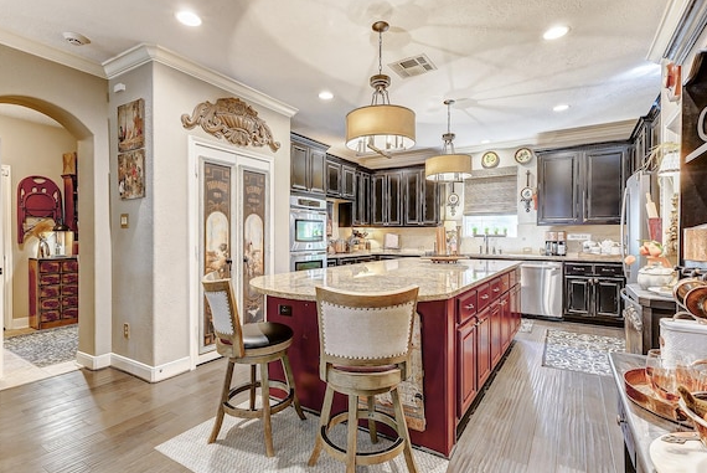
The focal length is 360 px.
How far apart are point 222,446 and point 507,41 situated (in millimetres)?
3640

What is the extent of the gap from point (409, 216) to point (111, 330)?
16.6 ft

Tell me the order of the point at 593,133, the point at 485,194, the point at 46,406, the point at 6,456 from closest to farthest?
the point at 6,456, the point at 46,406, the point at 593,133, the point at 485,194

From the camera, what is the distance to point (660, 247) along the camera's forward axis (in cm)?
257

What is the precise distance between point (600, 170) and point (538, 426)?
4.41m

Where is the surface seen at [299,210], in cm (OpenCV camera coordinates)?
(-74, -35, 490)

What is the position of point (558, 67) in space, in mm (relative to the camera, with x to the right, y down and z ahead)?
(1955, -1606, 3491)

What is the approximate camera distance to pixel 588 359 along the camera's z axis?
3.74m

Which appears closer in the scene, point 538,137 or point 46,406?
point 46,406

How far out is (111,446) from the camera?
215 centimetres

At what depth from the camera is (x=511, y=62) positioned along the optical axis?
3388 mm

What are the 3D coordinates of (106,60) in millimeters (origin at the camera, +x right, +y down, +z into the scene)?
(-2298, -1634, 3341)

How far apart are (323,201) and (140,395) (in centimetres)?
341

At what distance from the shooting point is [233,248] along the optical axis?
152 inches

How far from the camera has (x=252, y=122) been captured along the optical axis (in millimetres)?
4058

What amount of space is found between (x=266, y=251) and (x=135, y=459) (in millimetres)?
2518

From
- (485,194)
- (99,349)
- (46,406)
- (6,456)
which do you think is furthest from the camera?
(485,194)

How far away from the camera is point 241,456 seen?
2.05 m

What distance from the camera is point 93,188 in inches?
136

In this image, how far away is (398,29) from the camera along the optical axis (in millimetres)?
2805

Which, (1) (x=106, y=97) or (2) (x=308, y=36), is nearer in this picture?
(2) (x=308, y=36)

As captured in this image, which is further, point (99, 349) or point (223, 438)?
point (99, 349)

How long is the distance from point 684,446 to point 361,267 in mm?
2829
